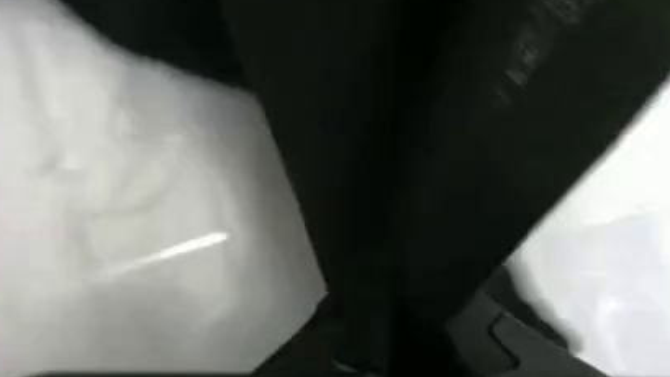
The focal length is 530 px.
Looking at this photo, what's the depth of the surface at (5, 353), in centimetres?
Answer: 12.3
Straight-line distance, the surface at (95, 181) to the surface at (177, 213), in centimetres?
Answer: 2.3
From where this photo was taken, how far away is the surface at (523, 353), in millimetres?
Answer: 63
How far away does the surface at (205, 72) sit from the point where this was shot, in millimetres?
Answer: 158
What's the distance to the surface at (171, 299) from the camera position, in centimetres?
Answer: 13.8
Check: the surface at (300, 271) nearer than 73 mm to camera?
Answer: no
